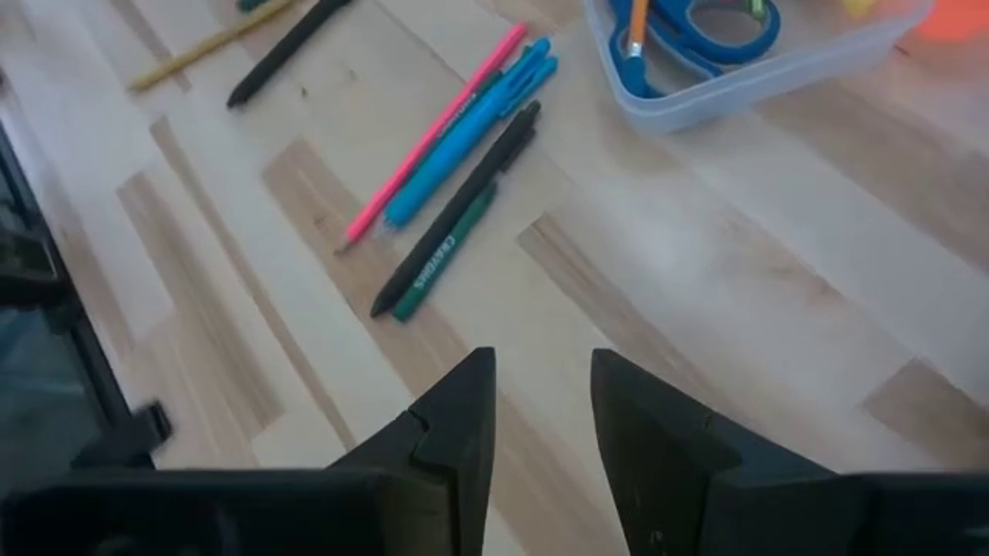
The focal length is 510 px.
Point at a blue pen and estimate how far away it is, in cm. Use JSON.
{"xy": [533, 68], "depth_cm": 27.6}
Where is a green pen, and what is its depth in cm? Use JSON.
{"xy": [418, 292], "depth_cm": 25.8}
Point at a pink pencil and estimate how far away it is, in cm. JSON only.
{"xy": [373, 209], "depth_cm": 28.0}
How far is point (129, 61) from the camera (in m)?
0.376
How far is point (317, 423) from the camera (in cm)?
25.8
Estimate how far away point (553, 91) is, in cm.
27.8
